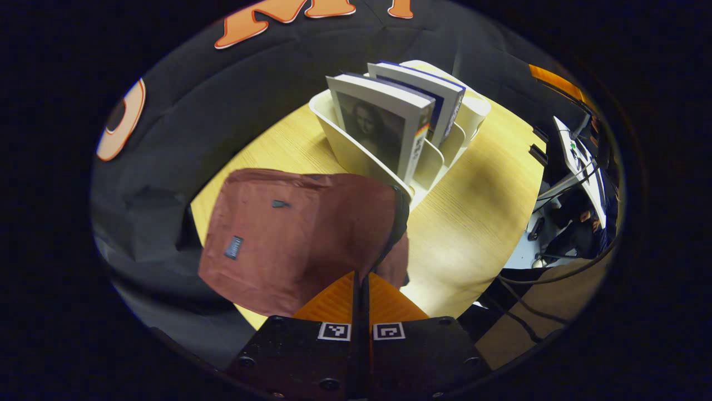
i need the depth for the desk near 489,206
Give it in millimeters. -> approx. 330 millimeters
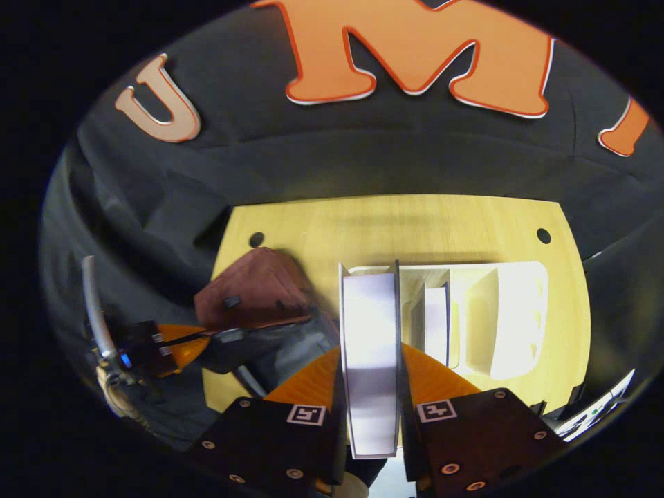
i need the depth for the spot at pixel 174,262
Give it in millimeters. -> approx. 603 millimeters
